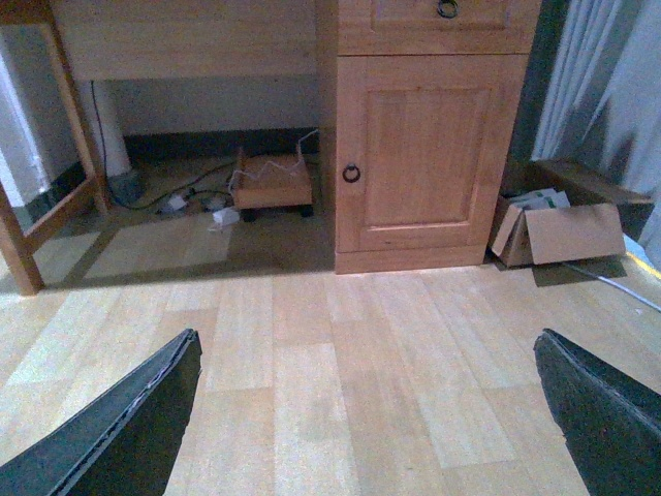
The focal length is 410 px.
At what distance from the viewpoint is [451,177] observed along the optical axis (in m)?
0.995

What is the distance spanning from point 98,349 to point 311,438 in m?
0.500

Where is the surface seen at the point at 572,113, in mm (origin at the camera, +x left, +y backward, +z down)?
(-748, -1261, -432)

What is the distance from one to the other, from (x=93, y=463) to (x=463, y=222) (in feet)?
3.508

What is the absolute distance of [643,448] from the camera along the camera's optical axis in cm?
7.0

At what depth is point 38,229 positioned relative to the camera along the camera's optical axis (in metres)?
1.114

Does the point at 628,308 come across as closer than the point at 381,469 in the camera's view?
No

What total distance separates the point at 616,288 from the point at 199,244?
112.8cm

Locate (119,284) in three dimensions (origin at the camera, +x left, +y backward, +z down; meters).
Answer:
(0.550, -1.064, 0.083)

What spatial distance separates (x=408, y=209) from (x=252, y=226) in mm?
535

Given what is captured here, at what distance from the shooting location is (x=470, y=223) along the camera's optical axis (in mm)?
1060

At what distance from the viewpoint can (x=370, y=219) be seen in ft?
3.368

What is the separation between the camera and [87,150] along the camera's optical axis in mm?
1329

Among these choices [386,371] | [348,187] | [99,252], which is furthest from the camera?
[99,252]

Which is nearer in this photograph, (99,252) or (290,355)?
(290,355)

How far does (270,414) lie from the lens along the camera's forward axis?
721 mm

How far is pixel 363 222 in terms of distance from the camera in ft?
3.371
